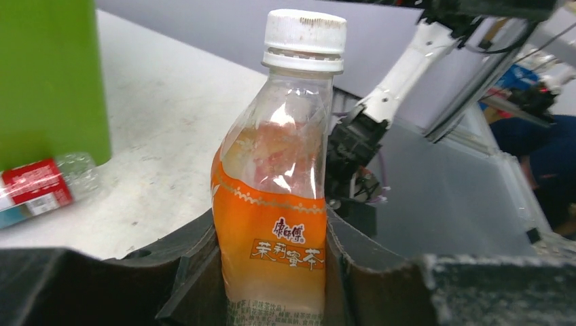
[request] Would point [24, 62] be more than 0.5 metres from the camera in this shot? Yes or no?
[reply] No
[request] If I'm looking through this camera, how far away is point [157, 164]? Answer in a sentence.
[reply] The estimated depth of point [157, 164] from the camera is 0.480 metres.
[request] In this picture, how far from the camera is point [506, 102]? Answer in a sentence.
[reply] Point [506, 102] sits 1.161 metres from the camera.
